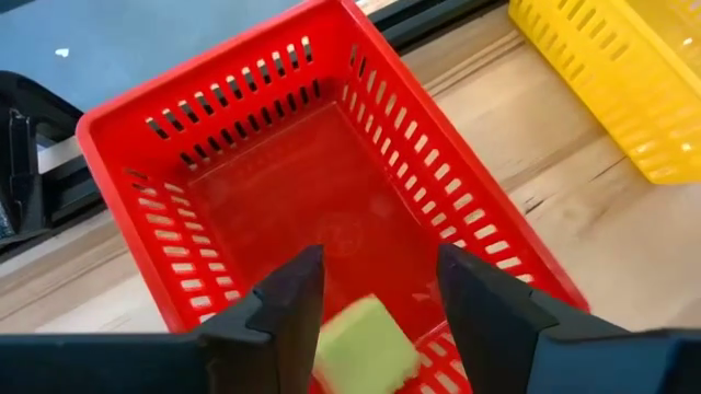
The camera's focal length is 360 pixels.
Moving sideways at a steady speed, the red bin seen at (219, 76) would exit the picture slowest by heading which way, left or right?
Right.
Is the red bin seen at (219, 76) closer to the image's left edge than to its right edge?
Yes.
